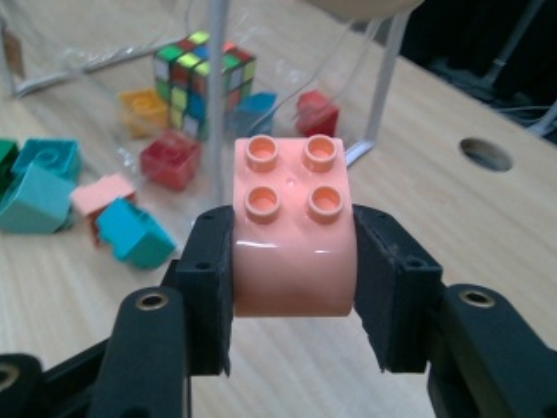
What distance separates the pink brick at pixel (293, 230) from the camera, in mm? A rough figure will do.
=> 98mm
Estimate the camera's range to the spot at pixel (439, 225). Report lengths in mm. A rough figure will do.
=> 286mm
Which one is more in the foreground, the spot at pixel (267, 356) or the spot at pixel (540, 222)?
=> the spot at pixel (267, 356)
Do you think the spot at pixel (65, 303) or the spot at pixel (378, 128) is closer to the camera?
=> the spot at pixel (65, 303)
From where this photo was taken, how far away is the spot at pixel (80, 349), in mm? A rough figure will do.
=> 183mm
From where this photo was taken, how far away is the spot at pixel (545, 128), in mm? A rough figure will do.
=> 1683mm
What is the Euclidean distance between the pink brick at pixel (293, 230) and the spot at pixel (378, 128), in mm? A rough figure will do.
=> 256mm
